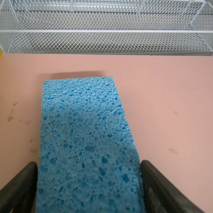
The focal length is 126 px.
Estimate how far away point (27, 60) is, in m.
0.17
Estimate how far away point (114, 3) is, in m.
0.27
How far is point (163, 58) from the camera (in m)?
0.18
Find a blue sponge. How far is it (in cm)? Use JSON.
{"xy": [82, 117], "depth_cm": 10.2}
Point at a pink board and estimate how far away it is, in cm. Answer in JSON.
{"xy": [182, 107], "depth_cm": 14.1}
